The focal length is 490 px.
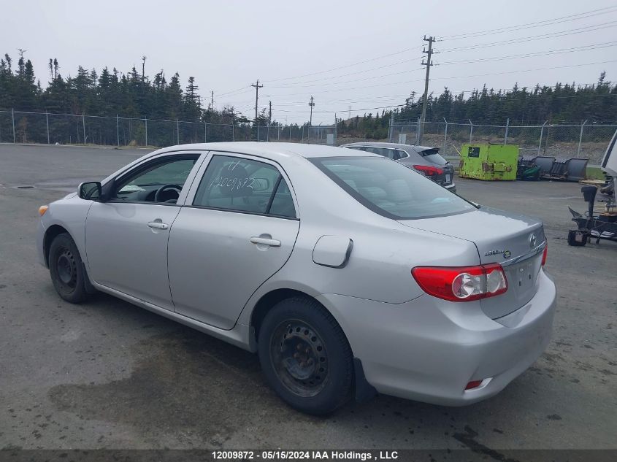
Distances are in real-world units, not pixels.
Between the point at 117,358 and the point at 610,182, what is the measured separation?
27.2 ft

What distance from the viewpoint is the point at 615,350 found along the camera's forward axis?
4.09m

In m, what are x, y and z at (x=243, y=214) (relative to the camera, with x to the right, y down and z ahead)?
(-0.44, -0.11, 3.35)

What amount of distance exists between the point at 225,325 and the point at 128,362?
0.85m

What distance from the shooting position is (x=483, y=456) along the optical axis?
2.68 metres

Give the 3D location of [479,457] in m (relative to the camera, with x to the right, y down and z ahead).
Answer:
(0.93, 1.23, 2.67)

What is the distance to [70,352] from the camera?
3738mm

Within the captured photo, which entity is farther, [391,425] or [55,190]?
[55,190]

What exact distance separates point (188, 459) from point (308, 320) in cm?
96

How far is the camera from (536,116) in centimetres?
5834

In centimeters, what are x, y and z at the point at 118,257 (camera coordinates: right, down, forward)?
(-158, 22, 411)

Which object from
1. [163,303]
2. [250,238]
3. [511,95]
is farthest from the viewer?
[511,95]

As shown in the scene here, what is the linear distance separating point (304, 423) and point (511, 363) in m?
1.22

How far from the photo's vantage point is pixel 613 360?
3.92 metres

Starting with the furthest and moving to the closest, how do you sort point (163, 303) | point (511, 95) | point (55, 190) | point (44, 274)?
point (511, 95), point (55, 190), point (44, 274), point (163, 303)

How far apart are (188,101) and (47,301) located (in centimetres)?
5882

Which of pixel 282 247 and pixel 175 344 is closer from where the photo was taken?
pixel 282 247

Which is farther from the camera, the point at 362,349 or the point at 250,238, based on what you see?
the point at 250,238

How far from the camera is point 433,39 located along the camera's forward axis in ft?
140

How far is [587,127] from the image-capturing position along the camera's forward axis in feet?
88.0

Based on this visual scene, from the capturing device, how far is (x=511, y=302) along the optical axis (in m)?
2.76

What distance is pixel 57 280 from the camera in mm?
4844

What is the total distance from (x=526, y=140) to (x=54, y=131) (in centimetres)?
3502
